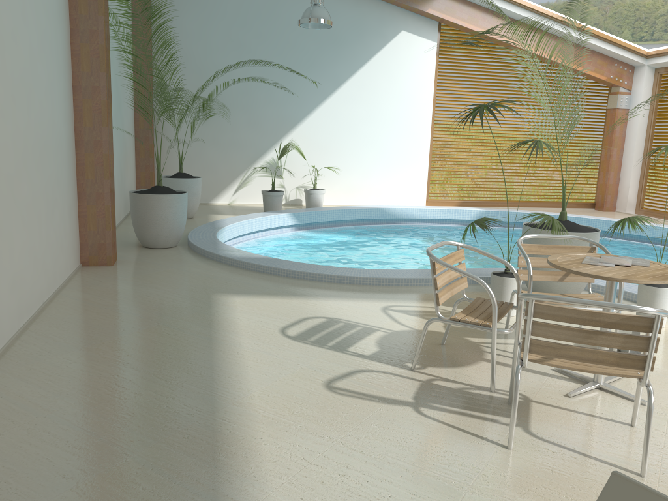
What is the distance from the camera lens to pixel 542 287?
5.12m

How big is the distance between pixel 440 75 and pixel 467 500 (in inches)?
431

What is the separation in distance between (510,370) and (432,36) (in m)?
9.32

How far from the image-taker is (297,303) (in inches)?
188

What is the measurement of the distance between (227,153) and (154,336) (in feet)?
24.8

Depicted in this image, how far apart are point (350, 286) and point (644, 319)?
3.20 metres

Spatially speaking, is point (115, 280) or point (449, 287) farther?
point (115, 280)

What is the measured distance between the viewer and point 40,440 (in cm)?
254

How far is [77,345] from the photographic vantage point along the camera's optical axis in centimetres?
365

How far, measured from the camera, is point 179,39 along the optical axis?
10.4 m

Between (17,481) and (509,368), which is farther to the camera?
(509,368)

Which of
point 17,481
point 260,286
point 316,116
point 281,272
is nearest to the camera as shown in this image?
point 17,481

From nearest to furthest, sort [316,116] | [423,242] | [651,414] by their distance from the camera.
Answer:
[651,414] → [423,242] → [316,116]

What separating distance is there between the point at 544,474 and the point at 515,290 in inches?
70.9

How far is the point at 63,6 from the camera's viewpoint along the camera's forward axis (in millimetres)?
5070

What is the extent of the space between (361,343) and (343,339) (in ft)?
0.45

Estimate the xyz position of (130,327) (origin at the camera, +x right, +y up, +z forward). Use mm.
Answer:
(-1416, -537, 4017)

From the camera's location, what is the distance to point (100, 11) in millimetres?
5331

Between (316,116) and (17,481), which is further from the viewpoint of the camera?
(316,116)

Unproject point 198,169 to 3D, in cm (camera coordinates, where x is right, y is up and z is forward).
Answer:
(-256, 152, 1092)

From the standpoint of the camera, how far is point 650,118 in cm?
1199

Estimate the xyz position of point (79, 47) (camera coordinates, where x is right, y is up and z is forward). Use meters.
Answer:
(-2.36, 1.87, 5.35)

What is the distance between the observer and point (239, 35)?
1061 centimetres
